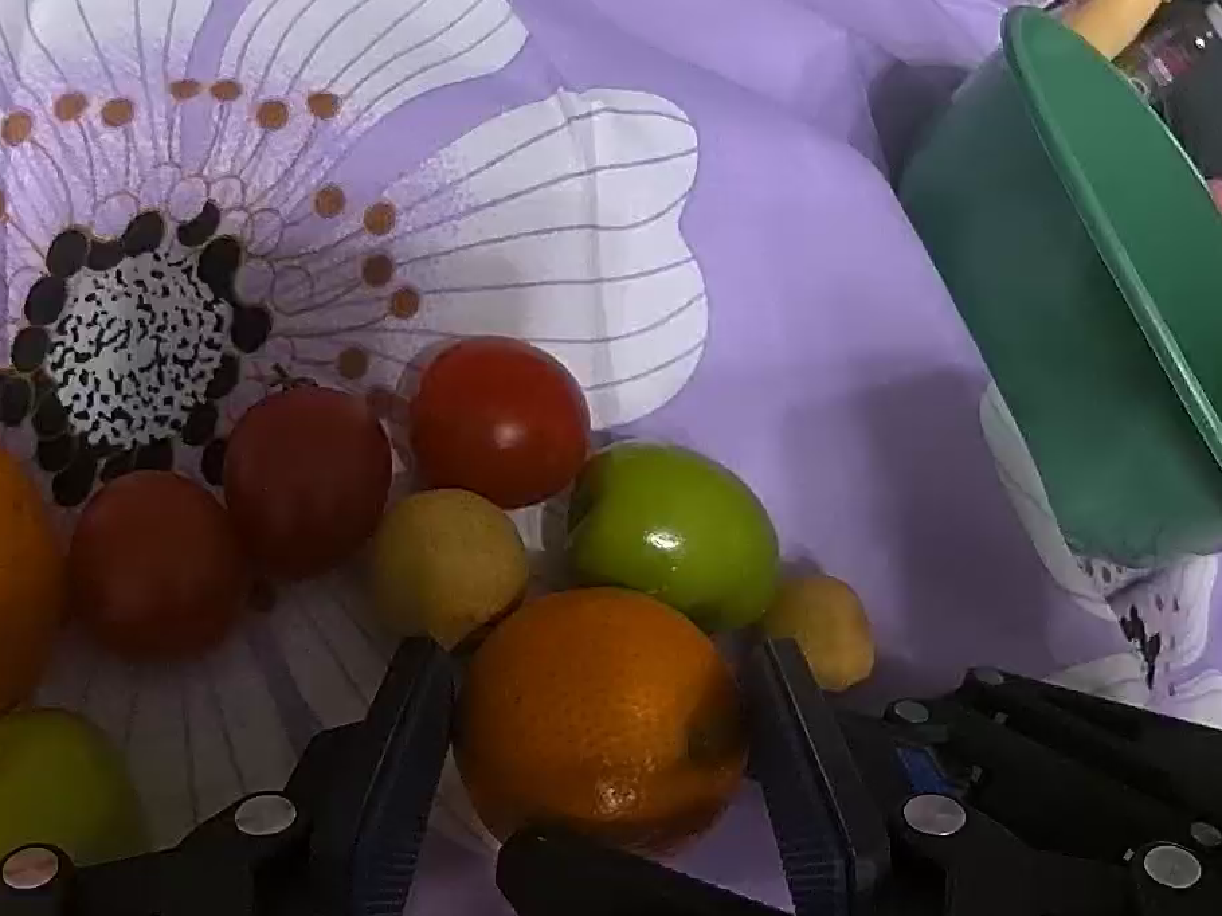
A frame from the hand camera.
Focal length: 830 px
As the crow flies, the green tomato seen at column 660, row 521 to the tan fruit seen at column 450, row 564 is 4 cm.
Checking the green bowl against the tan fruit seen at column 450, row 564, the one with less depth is the tan fruit.
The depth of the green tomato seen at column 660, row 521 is 14 cm.
